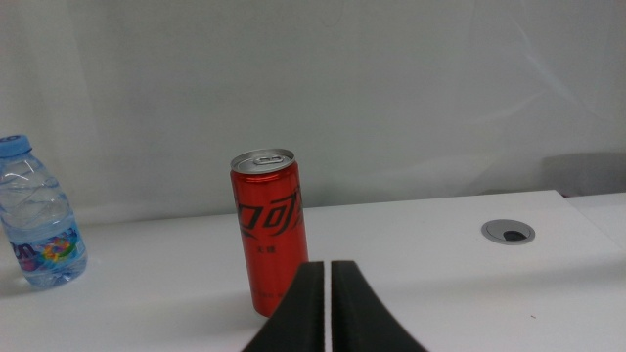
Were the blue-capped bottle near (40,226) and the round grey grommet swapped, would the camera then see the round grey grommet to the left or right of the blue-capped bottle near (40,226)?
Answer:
left
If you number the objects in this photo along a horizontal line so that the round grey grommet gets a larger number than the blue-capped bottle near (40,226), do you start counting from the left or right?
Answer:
left
